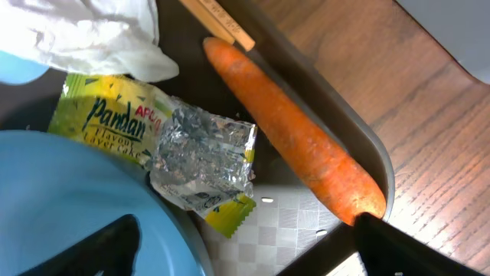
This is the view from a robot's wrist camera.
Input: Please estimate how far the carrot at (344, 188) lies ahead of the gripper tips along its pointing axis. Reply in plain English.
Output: Along the tool axis, the carrot at (344, 188) sits beyond the tool tip by 29 millimetres.
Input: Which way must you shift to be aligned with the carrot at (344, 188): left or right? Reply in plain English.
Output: The side of the gripper that the carrot at (344, 188) is on is the right.
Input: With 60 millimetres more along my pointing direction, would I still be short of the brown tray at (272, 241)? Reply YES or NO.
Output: NO.
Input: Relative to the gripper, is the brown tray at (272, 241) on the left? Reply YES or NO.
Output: NO.
